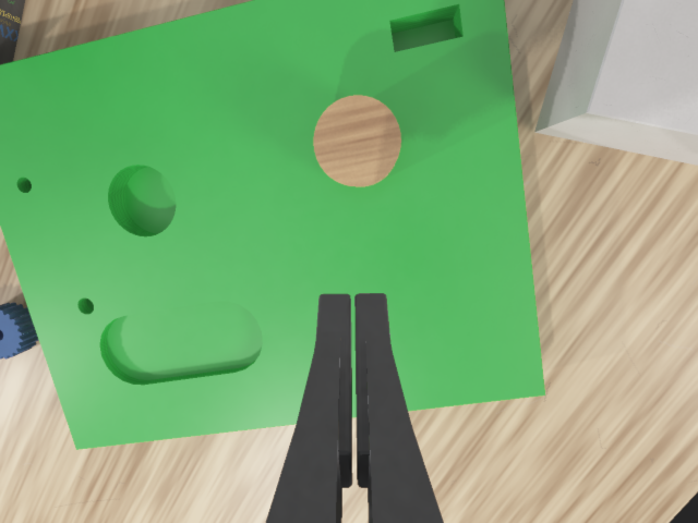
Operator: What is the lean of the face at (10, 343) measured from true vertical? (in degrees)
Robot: 90
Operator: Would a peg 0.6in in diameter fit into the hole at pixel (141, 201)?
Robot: yep
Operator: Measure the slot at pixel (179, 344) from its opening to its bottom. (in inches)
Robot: 0.2
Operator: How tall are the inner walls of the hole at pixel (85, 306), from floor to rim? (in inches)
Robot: 0.2
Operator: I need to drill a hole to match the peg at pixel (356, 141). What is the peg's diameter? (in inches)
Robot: 1.1
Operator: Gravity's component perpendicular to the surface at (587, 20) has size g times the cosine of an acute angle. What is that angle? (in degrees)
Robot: 90
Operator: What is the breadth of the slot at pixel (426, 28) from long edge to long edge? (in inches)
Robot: 0.4
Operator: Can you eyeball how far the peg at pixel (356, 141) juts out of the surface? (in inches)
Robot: 0.9
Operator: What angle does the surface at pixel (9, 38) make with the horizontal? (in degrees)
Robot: 90
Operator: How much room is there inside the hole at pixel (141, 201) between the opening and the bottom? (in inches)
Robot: 0.4
